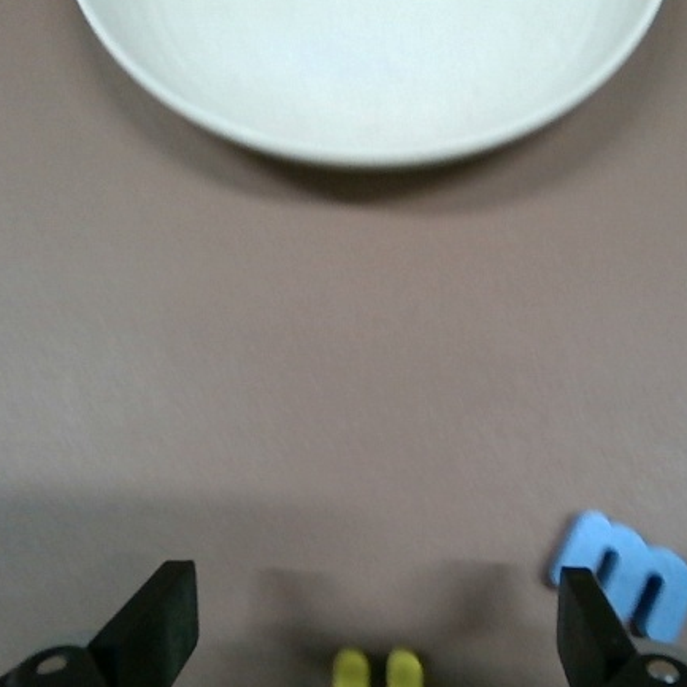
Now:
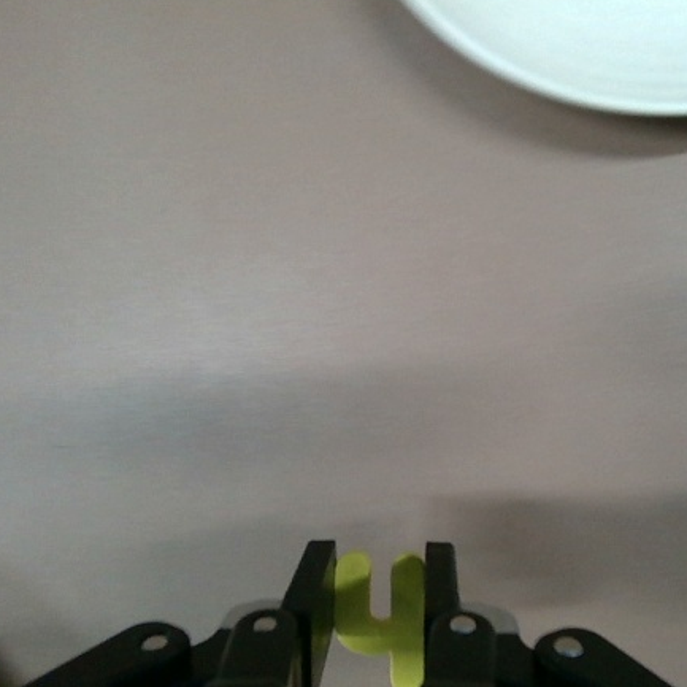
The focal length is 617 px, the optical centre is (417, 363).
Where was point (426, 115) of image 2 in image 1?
[87, 105]
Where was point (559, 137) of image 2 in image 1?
[195, 160]
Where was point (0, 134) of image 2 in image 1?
out of view
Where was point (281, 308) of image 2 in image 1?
out of view
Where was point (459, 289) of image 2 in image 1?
[52, 264]
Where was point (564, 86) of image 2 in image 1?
[174, 95]
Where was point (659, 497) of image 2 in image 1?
[167, 522]
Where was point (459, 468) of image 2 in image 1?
out of view
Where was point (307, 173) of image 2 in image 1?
out of view
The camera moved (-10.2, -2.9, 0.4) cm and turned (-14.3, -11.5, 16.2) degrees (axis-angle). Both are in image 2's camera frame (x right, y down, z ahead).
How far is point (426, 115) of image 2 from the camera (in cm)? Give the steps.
Match in image 1: (87, 105)
Lens distortion: small
With the camera's turn undone = (87, 105) rotated by (14.3, 11.5, -16.2) degrees = (123, 33)
Parallax in x = 123 − 426 = -303 px
Pixels from centre = 123 − 417 = -294 px
Depth = (focal length × move right − pixels from centre × move ahead) / parallax = (617 × (-10.2) − (-294) × 0.4) / (-303) = (-6293.4 − (-117.6)) / (-303) = -6175.8 / (-303) = 20.4 cm
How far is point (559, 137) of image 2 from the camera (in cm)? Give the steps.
Match in image 1: (195, 160)
Lens distortion: small
With the camera's turn undone = (195, 160) rotated by (14.3, 11.5, -16.2) degrees = (239, 51)
Parallax in x = 239 − 559 = -320 px
Pixels from centre = 239 − 417 = -178 px
Depth = (focal length × move right − pixels from centre × move ahead) / parallax = (617 × (-10.2) − (-178) × 0.4) / (-320) = (-6293.4 − (-71.2)) / (-320) = -6222.2 / (-320) = 19.4 cm
